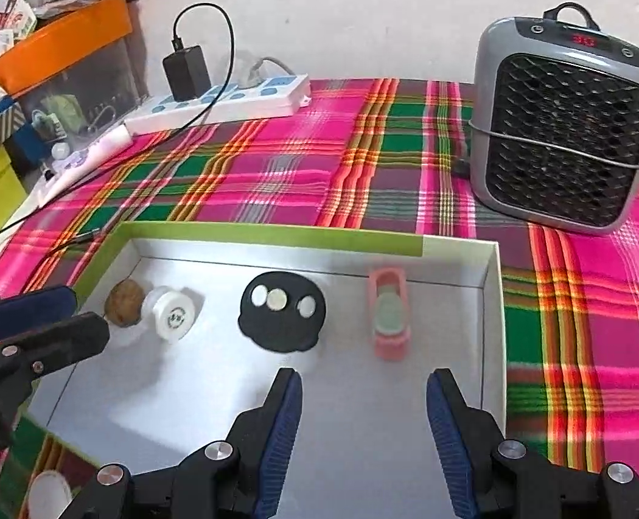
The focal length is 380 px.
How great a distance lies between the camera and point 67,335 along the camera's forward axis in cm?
12.5

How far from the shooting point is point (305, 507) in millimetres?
131

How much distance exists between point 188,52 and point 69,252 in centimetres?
27.3

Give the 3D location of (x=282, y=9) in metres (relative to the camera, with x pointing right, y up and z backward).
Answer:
(-0.064, 0.365, -0.457)

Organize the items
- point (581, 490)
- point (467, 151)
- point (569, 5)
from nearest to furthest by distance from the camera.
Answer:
point (581, 490) → point (569, 5) → point (467, 151)

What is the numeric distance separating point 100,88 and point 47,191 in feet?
0.733

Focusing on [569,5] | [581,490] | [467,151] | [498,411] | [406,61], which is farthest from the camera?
[406,61]

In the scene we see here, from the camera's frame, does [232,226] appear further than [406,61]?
No

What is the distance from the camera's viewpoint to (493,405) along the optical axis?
128 millimetres

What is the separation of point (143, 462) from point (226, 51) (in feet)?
1.876

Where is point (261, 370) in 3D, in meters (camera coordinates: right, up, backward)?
(-0.030, -0.055, -0.181)

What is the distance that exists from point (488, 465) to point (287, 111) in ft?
1.281

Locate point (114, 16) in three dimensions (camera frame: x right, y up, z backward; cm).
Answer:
(-33.2, 38.2, -43.1)

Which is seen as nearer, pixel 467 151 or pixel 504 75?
pixel 504 75

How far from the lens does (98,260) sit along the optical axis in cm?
22.0

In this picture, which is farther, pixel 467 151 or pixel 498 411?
pixel 467 151

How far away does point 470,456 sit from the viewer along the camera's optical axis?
0.070 m

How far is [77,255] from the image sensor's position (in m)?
0.285

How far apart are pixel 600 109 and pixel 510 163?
0.066 meters

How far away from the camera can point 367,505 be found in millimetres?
127

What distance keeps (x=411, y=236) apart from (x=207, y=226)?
119 millimetres

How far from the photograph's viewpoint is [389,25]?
43.7 cm

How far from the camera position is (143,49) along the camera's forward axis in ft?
1.787
